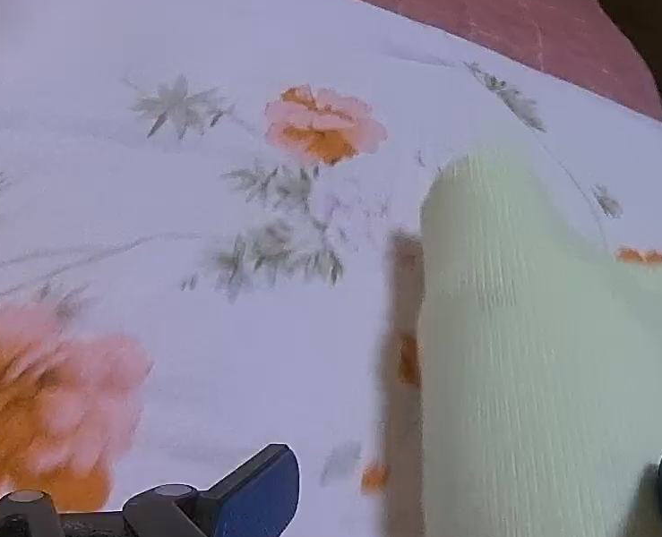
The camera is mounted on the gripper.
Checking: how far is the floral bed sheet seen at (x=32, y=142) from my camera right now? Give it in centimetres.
I'd say 23.3 cm.
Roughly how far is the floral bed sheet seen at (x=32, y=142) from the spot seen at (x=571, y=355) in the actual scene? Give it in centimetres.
About 20.1 cm, straight-line.
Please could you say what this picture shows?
A pale green item with fine ridges is in front of a white floral sheet, with part of a dark gripper with a blue tip at the bottom and a reddish-pink surface at the top right.
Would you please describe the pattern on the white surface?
It is printed with pink and orange flowers and grey-green leaves.
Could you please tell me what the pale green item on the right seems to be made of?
Ribbed, fabric-like material
